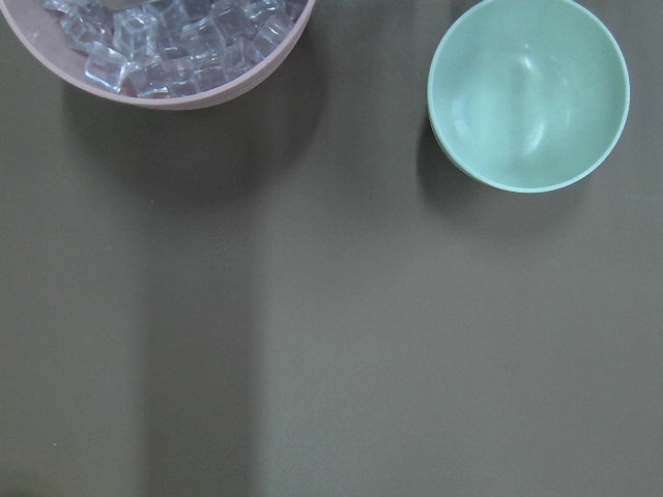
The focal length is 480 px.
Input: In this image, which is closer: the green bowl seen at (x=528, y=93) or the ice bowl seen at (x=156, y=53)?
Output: the ice bowl
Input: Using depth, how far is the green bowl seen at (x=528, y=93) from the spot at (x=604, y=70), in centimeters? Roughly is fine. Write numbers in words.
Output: five centimetres
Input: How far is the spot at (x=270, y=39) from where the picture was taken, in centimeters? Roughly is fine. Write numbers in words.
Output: thirty-one centimetres
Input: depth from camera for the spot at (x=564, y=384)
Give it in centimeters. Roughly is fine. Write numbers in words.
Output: thirty-eight centimetres
